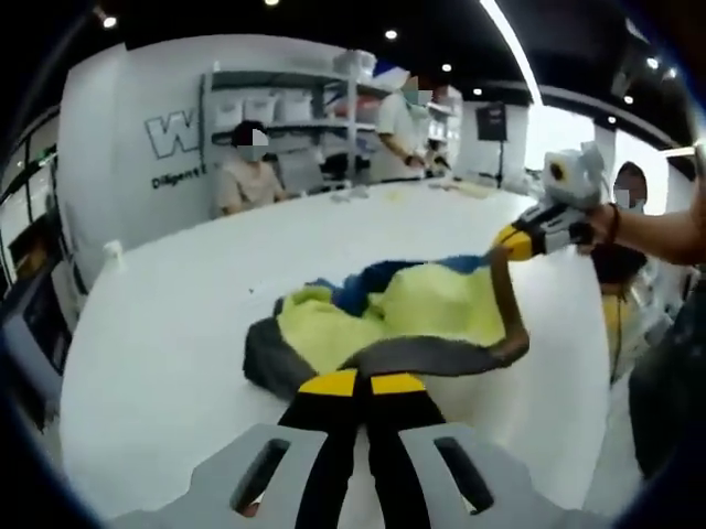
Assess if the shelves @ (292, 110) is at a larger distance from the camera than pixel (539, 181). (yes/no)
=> No.
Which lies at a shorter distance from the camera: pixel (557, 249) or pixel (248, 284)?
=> Closer: pixel (557, 249)
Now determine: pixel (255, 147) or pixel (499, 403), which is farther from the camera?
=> Pixel (255, 147) is more distant.
